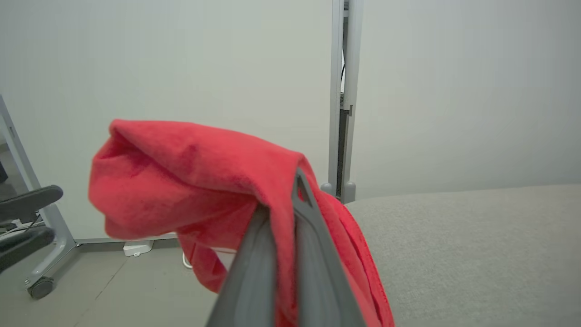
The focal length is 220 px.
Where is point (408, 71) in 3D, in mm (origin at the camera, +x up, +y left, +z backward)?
(263, -348, -633)

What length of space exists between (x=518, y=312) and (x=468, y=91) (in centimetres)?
65.7

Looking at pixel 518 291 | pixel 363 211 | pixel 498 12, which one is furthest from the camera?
pixel 498 12

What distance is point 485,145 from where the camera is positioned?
28.93 inches

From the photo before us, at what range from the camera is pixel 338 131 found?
707 mm

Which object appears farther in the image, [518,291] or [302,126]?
[302,126]

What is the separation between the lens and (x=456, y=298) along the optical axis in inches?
9.68

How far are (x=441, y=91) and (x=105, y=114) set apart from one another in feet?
3.286

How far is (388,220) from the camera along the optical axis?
0.393 metres

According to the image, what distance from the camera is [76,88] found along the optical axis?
0.603 m

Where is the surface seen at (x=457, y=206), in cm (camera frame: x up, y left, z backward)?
(-8.3, -31.8, -40.8)

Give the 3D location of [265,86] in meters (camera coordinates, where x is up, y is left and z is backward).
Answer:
(0.216, 0.064, -0.634)

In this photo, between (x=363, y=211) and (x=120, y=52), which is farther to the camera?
(x=120, y=52)

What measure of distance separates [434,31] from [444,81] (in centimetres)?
14.6

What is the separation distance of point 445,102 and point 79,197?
123.6 cm

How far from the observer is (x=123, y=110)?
2.084 ft

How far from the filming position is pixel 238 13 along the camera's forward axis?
1.840 ft

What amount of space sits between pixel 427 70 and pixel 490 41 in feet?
0.638

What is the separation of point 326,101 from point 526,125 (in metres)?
0.697

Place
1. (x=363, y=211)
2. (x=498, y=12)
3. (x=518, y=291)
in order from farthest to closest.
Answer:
(x=498, y=12) → (x=363, y=211) → (x=518, y=291)

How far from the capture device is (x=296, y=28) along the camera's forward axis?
0.582m

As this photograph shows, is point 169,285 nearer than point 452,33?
No

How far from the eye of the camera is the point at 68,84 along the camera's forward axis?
0.597m
